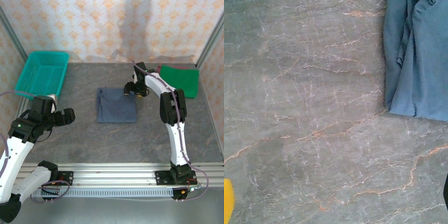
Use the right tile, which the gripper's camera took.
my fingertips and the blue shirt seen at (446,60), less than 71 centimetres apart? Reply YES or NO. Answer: YES
